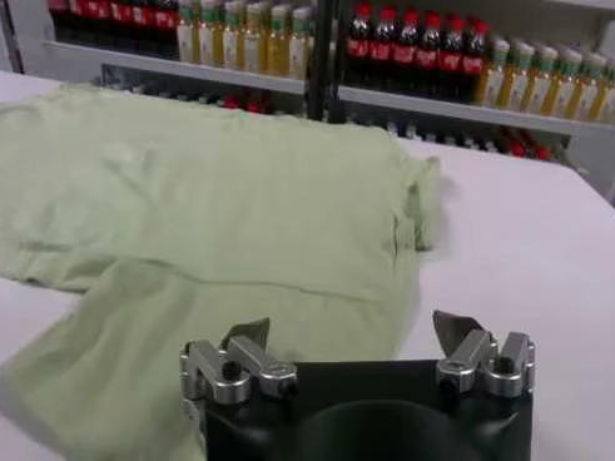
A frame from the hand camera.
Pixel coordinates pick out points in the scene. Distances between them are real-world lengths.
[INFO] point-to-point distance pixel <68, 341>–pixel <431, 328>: 224 mm
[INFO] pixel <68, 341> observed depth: 242 mm
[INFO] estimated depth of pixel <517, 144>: 1375 mm
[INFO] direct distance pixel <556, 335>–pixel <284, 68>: 1258 mm
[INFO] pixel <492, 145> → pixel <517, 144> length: 82 mm
